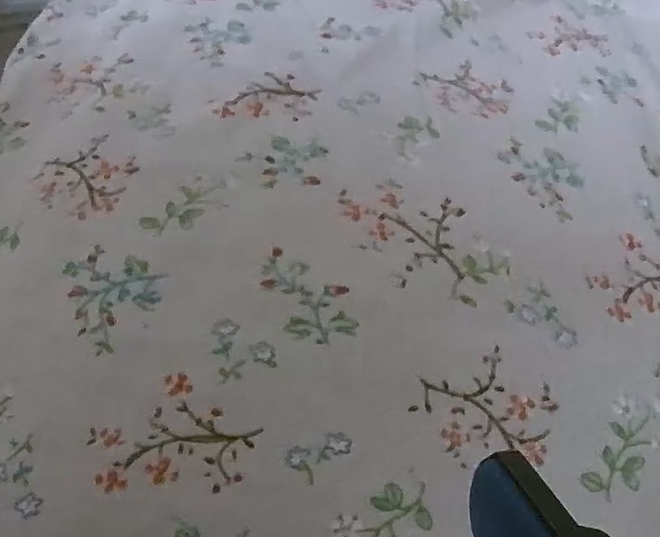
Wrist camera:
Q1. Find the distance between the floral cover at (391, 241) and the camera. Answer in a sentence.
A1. The floral cover at (391, 241) sits 0.257 m from the camera.

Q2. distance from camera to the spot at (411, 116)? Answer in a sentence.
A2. The range from the camera to the spot at (411, 116) is 0.303 m.

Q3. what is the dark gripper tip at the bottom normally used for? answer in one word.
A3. gripping

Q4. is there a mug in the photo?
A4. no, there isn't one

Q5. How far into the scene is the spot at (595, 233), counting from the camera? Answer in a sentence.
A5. In this image, the depth of the spot at (595, 233) is roughly 0.266 m.

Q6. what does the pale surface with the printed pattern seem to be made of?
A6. it looks like it's made of fabric.

